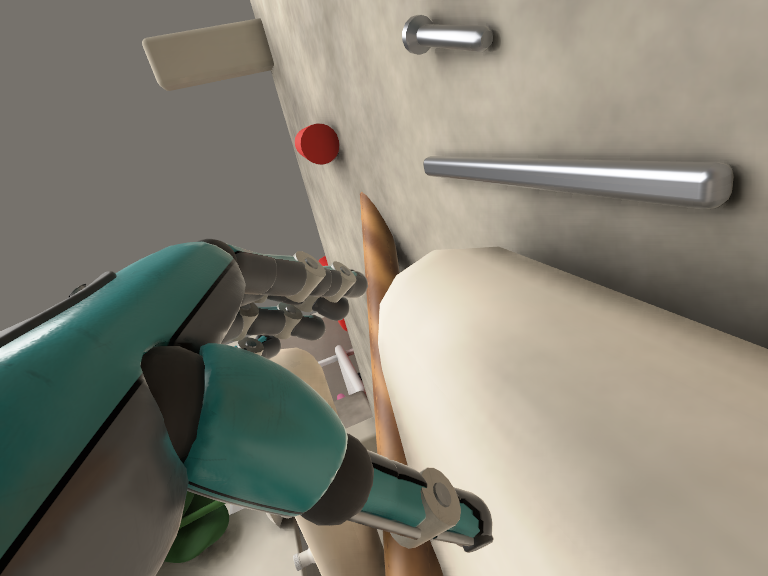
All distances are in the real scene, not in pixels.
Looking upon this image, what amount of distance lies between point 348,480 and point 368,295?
0.373 m

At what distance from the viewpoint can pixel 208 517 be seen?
163.7cm

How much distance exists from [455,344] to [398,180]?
0.939 ft

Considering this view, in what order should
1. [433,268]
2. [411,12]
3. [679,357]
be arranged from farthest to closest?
1. [411,12]
2. [433,268]
3. [679,357]

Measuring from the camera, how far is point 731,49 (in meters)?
0.122

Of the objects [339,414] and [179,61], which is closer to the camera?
[179,61]

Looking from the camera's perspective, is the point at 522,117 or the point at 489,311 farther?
the point at 522,117

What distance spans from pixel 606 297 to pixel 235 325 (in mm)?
131

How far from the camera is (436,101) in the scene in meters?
0.292

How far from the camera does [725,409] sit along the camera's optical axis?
0.093 metres

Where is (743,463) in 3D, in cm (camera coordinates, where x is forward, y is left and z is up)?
(8.3, -7.4, -3.6)

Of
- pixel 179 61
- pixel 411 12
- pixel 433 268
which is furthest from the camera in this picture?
pixel 179 61

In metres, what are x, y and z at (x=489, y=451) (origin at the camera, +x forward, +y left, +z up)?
(0.130, -0.034, -0.052)

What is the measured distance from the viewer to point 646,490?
0.090 metres

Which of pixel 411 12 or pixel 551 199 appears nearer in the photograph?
pixel 551 199

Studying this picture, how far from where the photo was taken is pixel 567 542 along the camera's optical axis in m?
0.100

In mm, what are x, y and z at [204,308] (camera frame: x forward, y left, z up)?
(66, 29, -3)

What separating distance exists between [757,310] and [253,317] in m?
0.168

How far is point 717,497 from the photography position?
0.265 ft

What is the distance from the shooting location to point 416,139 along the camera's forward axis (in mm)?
344

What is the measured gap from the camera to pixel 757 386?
9.5 cm

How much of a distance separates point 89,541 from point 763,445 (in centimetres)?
11.7

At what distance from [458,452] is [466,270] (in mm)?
84
